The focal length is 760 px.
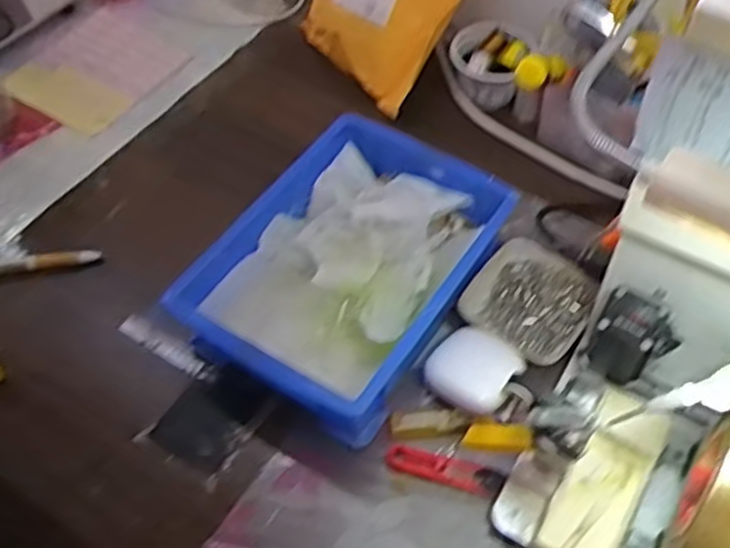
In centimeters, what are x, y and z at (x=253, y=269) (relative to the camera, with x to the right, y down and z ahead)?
(-9.0, -0.4, 63.1)

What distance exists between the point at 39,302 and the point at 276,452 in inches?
10.44

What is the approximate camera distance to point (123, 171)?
761 mm

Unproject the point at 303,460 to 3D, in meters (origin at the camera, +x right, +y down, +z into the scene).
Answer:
(-0.046, 0.140, 0.581)

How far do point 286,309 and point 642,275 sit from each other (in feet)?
0.91

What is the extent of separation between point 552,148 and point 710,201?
21.85 inches

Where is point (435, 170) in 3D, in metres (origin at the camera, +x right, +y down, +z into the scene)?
(0.061, -0.089, 0.655)

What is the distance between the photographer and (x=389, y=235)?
2.047 feet

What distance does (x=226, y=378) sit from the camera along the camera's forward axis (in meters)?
0.61

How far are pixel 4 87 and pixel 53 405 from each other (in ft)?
1.15

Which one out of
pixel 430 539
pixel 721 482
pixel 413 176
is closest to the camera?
pixel 721 482

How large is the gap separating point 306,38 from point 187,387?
42.8cm

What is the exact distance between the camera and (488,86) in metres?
0.77

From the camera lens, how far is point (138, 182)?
0.75m

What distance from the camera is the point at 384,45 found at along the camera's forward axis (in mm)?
782

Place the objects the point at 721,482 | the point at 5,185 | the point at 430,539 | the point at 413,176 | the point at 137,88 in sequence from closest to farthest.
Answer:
1. the point at 721,482
2. the point at 430,539
3. the point at 413,176
4. the point at 5,185
5. the point at 137,88

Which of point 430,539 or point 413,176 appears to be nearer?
point 430,539

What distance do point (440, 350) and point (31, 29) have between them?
0.60 meters

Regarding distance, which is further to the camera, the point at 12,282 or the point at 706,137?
the point at 12,282

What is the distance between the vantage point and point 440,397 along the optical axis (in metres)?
0.60

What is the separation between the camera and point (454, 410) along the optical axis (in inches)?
22.75

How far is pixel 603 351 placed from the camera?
1.827 ft

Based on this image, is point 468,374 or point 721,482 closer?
point 721,482
